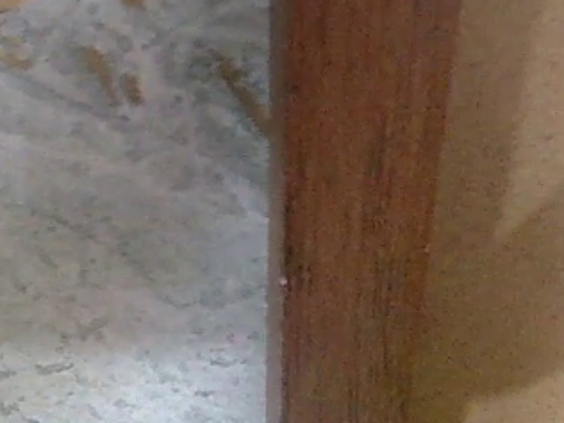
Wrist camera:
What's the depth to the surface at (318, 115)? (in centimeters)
7.5 centimeters.
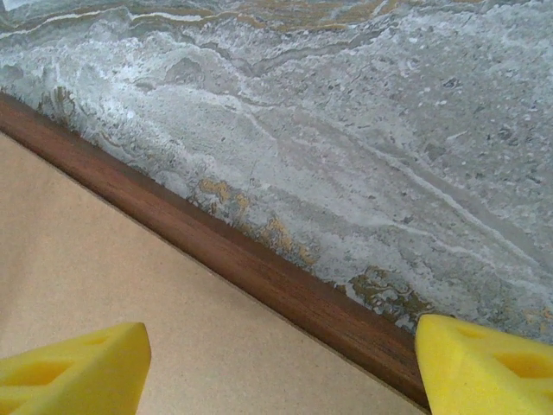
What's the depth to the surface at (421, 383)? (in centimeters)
9.5 centimeters.
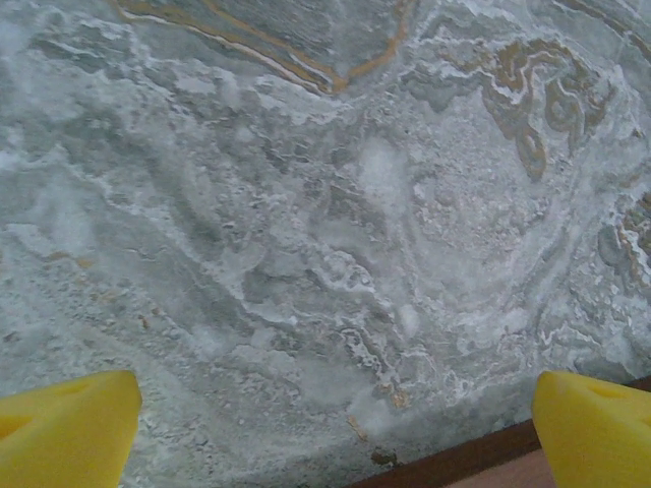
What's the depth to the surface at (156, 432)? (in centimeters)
11.2 centimeters.
